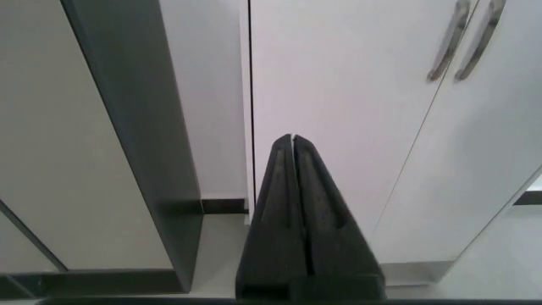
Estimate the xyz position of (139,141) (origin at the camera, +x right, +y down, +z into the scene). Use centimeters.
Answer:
(-15.0, -1.8, 31.5)

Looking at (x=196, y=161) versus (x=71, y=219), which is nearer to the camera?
(x=71, y=219)

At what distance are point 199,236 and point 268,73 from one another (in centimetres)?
52.7

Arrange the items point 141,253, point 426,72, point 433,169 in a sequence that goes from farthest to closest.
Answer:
point 141,253 → point 433,169 → point 426,72

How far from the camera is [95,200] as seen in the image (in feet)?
1.166

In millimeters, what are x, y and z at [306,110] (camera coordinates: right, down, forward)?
(35, -46, 271)

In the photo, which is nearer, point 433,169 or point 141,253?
point 433,169

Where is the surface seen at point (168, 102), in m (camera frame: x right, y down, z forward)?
(-0.155, -0.084, 0.420)

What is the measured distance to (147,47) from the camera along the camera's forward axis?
0.337 metres

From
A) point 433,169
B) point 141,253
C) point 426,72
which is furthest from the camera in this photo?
point 141,253

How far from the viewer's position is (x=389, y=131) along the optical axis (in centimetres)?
28.9

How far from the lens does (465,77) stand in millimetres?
245

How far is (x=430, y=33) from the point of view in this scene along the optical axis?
216 mm

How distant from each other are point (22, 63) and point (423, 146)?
15.43 inches

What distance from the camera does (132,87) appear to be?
29.9 centimetres

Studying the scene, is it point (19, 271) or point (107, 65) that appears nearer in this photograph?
point (107, 65)

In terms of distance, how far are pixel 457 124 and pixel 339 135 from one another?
123 millimetres

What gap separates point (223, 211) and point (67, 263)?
333 millimetres

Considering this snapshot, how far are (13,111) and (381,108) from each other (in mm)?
351

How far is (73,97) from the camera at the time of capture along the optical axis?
9.90 inches

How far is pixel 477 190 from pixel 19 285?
778 mm

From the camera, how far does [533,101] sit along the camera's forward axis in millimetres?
268

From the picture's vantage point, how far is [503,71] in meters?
0.243
